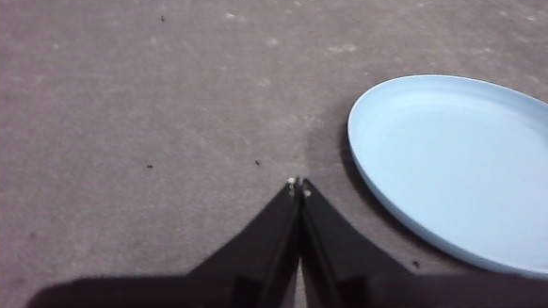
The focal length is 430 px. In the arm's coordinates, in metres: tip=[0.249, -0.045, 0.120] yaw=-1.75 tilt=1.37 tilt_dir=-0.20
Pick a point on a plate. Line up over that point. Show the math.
Plate: at (483, 168)
Where the gripper would land: below the image
Offset right in the image: about 0.148 m
Offset up in the image: about 0.147 m
Image right, in the arm's axes = (cos(yaw), sin(yaw)) = (cos(-1.75), sin(-1.75)) = (-0.178, -0.984)
Image up, in the arm's axes = (-sin(yaw), cos(yaw)) = (0.984, -0.178)
Move = offset right * image right + offset up * image up = 0.148 * (-0.178, -0.984) + 0.147 * (0.984, -0.178) = (0.118, -0.172) m
Goal = tip + move = (0.249, -0.045) + (0.118, -0.172) = (0.367, -0.217) m
Length of the move = sqrt(0.118^2 + (-0.172)^2) = 0.209 m
Lined up to begin with (within 0.02 m)? 0.209 >= 0.02, so no
